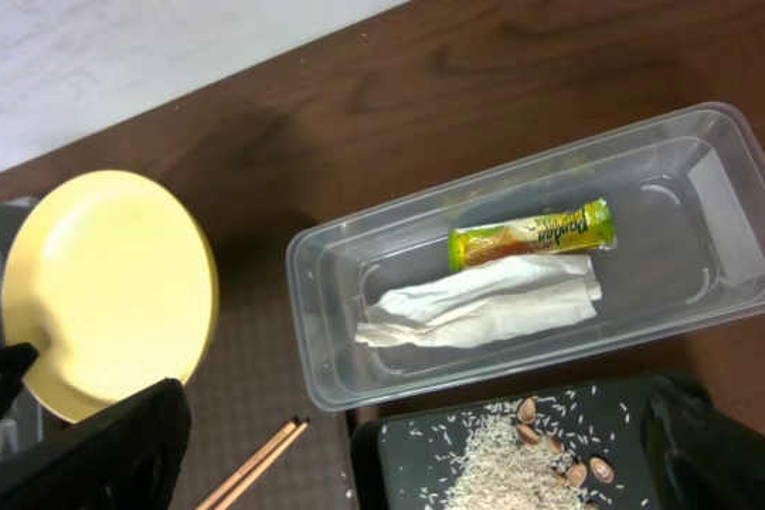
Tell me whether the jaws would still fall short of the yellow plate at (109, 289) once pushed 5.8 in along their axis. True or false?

true

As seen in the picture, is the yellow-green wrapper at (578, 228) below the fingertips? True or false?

false

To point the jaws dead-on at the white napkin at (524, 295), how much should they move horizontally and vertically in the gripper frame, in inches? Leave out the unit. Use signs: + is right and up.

+3.5, -4.2

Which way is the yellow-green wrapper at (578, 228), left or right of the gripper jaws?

right

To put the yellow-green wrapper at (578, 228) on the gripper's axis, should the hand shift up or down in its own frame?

down

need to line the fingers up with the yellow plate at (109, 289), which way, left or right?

left

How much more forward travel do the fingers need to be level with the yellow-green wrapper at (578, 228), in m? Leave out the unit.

0.268

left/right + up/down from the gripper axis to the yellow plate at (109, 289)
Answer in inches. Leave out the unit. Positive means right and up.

-9.3, -4.1

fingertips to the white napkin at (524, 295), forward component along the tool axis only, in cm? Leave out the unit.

24.1

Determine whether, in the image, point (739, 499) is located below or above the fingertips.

below

